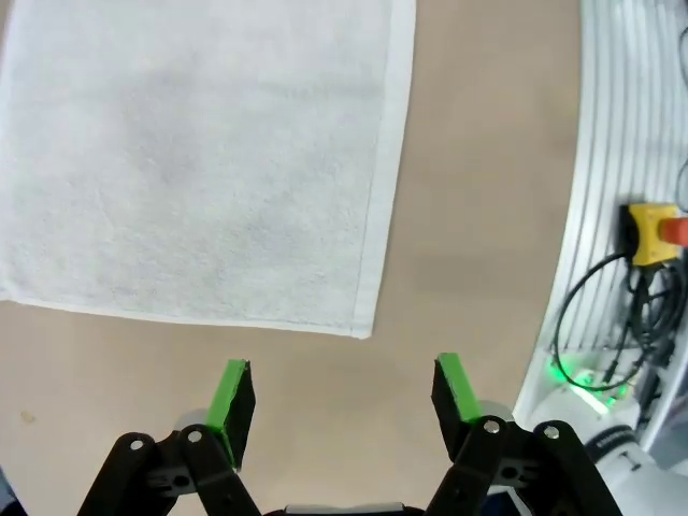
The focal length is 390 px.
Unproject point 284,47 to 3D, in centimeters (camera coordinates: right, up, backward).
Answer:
(-4.0, 14.7, -23.5)

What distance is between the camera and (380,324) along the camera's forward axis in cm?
29.5

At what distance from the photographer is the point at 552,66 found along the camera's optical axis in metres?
0.251

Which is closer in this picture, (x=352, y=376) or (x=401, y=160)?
(x=401, y=160)

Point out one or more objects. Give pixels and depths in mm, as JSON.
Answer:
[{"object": "white towel", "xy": [204, 161], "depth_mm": 250}]

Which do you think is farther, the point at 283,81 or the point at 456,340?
the point at 456,340

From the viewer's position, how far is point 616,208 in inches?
17.44

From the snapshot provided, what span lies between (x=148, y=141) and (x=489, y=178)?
0.248 meters

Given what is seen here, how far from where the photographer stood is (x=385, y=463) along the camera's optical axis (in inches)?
13.29

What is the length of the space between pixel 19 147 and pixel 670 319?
2.832ft

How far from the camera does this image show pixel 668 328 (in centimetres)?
48.1

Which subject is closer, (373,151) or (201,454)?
(201,454)

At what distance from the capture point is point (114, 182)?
24.6 cm

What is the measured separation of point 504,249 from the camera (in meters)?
0.288

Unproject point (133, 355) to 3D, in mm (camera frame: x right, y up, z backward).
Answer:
(-172, -74, -284)

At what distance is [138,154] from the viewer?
0.243 m

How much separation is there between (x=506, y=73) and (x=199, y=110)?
22.4cm

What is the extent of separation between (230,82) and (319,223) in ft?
0.383
